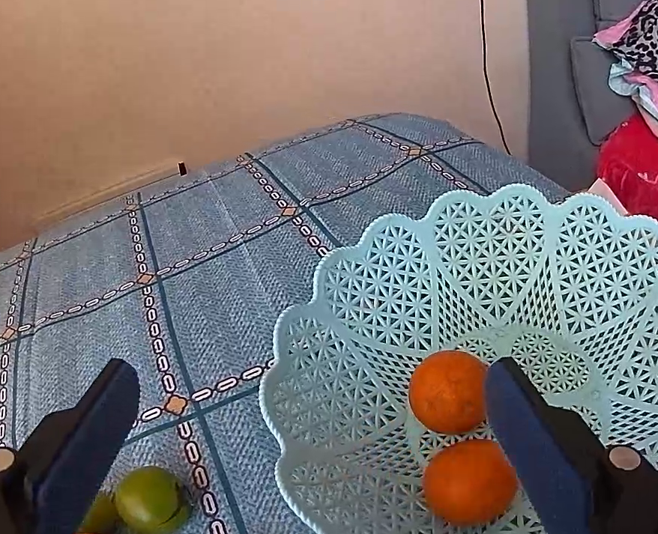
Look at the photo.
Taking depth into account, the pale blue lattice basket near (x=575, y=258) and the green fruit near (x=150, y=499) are 25.0 cm apart.
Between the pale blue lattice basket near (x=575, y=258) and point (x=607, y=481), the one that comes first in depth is point (x=607, y=481).
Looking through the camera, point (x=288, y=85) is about 107.1 cm away.
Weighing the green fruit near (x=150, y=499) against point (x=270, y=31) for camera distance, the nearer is the green fruit near (x=150, y=499).
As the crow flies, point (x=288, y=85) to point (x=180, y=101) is 26.7 cm.
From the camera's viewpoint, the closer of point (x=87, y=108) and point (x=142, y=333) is point (x=142, y=333).
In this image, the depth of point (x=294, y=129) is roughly 114.5 cm.
